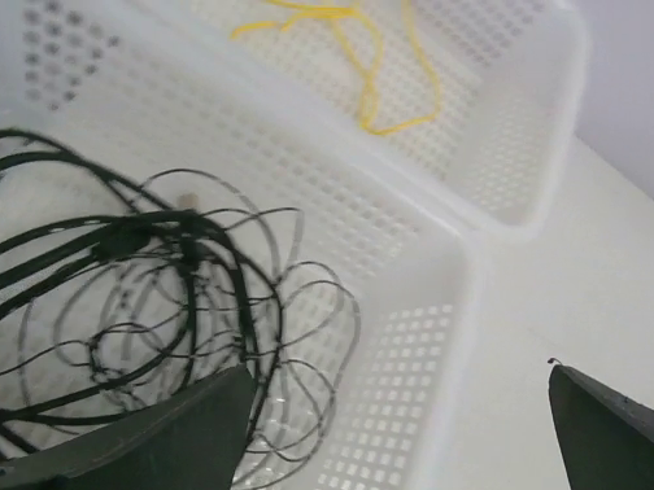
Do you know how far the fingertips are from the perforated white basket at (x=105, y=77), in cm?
28.6 centimetres.
